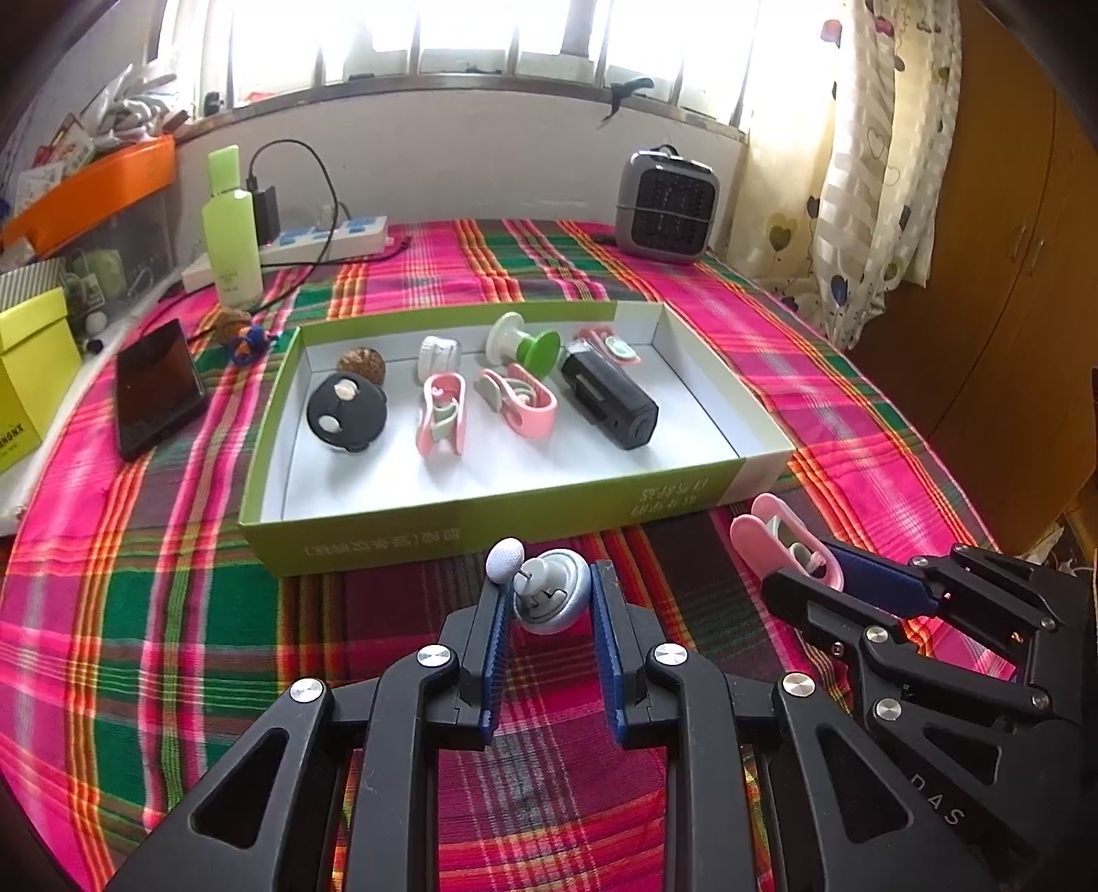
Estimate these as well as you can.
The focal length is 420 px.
If the green bottle at [226, 215] were knocked directly away from the clip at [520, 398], would it slide toward the right or left edge of the picture?
1) left
2) right
1)
Which way would a fan aimed from the green bottle at [226, 215] at the clip push the air, right or left as seen by the camera?
1) left
2) right
2)
If you slide a sheet of paper down over the printed photo from its top edge, which of the white ball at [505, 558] or the green bottle at [226, 215] gets hidden first?
1) the white ball
2) the green bottle
2)
Should the photographer's focus distance for the white ball be set farther or nearer compared with that for the green bottle at [226, 215]?
1) farther
2) nearer
2)
If a grayscale depth render shows close things white and distant things black, which would be whiter, the clip or the white ball?
1) the white ball
2) the clip
1)
Turn the image upside down: which of the green bottle at [226, 215] or the white ball would now appear higher?
1) the green bottle
2) the white ball
2)
